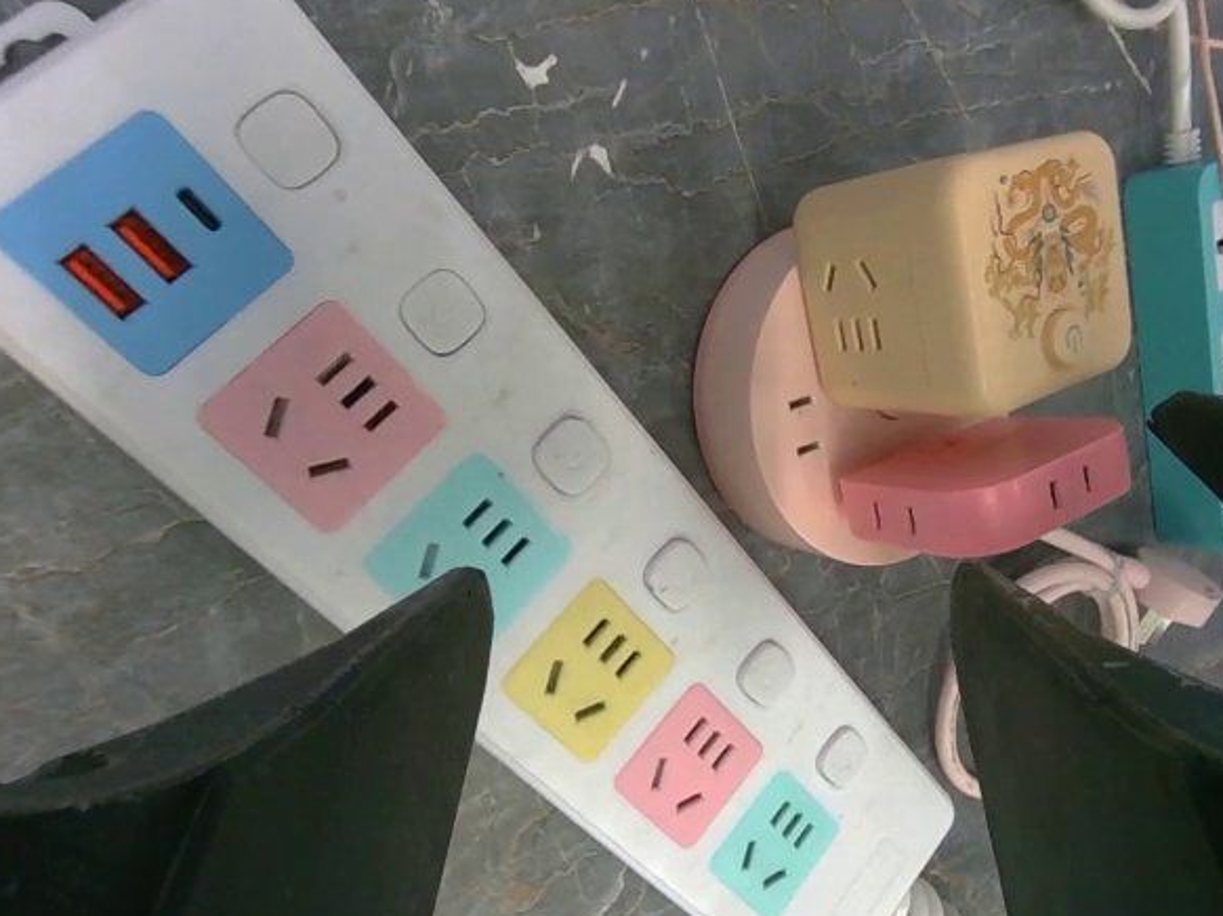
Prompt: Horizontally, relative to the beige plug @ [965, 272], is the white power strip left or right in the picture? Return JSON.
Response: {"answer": "left"}

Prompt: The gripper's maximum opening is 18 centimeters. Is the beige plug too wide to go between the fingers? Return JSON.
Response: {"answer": false}

